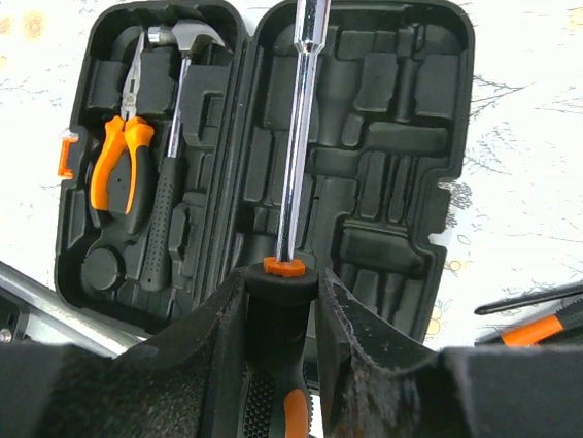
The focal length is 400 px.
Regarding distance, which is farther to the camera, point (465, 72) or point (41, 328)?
point (41, 328)

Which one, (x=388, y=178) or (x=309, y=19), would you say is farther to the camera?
(x=388, y=178)

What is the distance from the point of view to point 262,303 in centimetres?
12.2

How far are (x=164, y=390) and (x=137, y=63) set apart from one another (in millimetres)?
333

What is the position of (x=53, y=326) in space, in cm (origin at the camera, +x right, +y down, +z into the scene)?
(-22.5, 10.1, 37.0)

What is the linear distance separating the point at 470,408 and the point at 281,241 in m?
0.101

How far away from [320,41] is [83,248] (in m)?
0.298

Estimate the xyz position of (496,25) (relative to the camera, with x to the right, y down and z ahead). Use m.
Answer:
(0.132, -0.125, 0.262)

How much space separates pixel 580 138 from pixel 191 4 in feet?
0.906

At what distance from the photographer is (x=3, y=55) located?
0.406 meters

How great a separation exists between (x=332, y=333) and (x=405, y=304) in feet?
0.562

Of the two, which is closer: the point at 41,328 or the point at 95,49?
the point at 95,49

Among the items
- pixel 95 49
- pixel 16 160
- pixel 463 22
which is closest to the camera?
pixel 463 22

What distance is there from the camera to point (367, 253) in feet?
0.878

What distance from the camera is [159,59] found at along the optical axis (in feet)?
1.025

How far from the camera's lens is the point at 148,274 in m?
0.311

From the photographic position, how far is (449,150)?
0.794ft

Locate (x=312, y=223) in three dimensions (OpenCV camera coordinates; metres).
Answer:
(0.014, 0.003, 0.271)

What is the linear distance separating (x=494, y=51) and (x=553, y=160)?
0.259 feet

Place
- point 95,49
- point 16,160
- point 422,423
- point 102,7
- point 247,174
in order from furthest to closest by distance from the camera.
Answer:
point 16,160 → point 102,7 → point 95,49 → point 247,174 → point 422,423

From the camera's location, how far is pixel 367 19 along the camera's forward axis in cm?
26.9

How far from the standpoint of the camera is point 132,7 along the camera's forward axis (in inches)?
12.37

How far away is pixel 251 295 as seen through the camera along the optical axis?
0.406 ft
